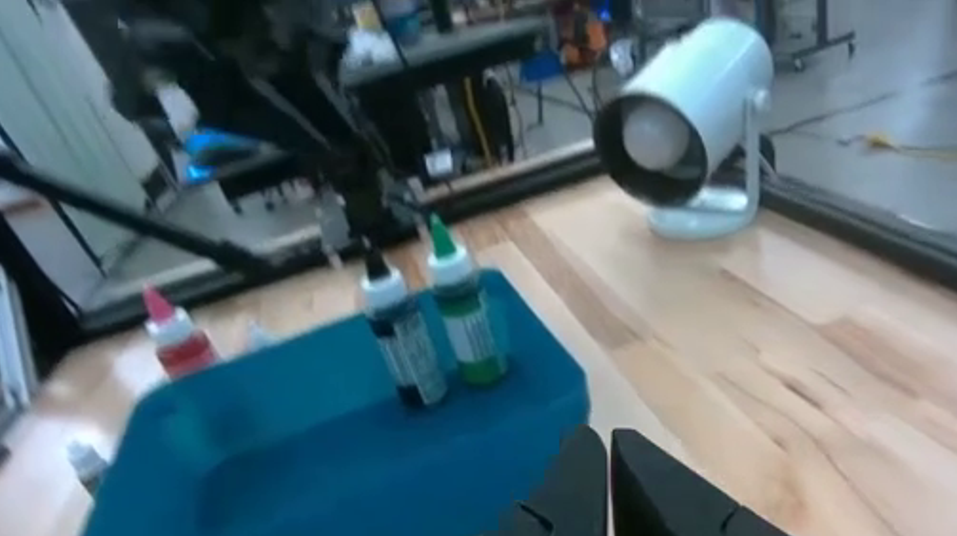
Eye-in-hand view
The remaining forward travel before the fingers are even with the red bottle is thirty centimetres.
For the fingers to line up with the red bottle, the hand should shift twenty-six centimetres to the left.
